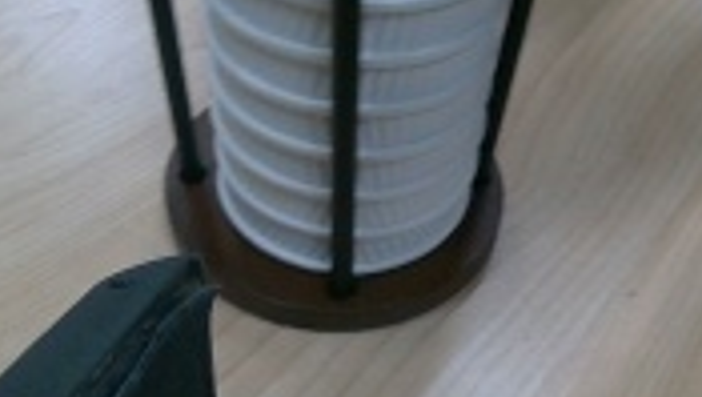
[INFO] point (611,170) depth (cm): 30.9
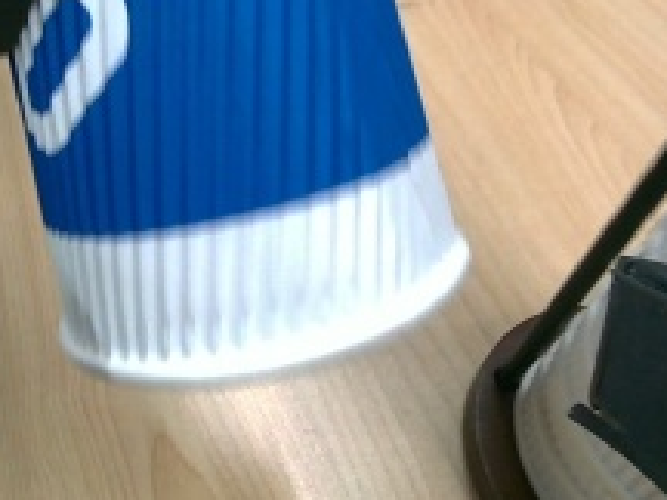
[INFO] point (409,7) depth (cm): 38.0
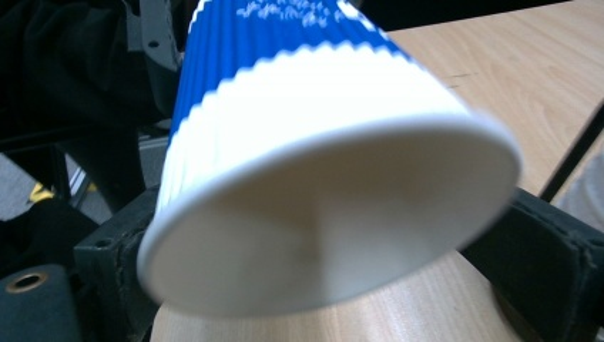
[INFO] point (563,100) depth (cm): 30.9
